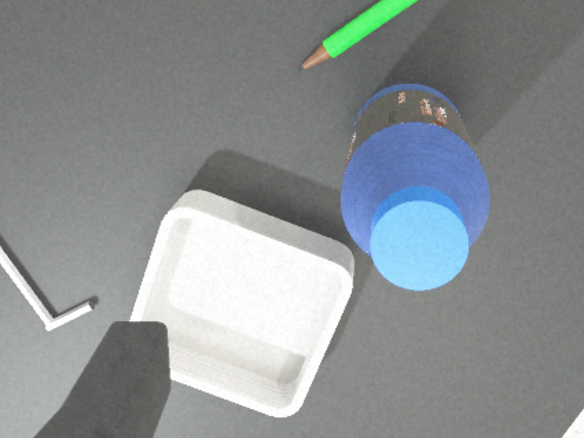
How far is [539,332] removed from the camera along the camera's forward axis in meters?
0.35

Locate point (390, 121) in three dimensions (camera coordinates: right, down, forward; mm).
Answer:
(37, -36, 255)

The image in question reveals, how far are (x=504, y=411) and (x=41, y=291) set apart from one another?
25.9 cm

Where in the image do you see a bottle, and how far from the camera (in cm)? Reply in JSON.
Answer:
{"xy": [414, 187], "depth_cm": 21.6}

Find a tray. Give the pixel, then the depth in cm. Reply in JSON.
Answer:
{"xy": [243, 301], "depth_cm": 36.7}

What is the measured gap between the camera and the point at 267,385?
14.86 inches

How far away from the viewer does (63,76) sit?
1.103ft

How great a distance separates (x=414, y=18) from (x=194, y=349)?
0.684 ft

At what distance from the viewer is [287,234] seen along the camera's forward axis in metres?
0.34

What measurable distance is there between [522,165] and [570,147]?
2.3 centimetres

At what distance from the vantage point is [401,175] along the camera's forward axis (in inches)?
8.83

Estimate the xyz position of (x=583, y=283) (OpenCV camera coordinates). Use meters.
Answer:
(0.146, 0.032, 0.341)

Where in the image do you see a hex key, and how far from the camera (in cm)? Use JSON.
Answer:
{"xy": [19, 279], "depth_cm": 37.8}

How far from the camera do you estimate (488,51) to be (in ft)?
1.00

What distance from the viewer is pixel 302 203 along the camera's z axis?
13.58 inches

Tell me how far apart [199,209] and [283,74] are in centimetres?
7.5

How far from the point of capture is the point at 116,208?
359 mm
